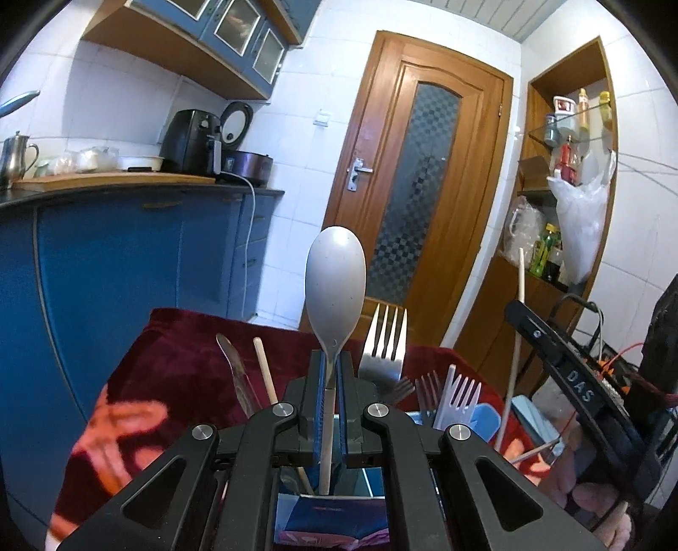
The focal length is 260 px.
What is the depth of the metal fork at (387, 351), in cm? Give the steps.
Physical size ≈ 2.6 cm
Opposite edges: (364, 346), (404, 355)
Apparent size = √((404 - 364)² + (355 - 346)²) = 41 px
Distance = focal length · physical size / apparent size = 260 · 2.6 / 41 = 16.5 cm
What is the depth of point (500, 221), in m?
1.180
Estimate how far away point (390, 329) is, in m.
0.167
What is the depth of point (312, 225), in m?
1.407
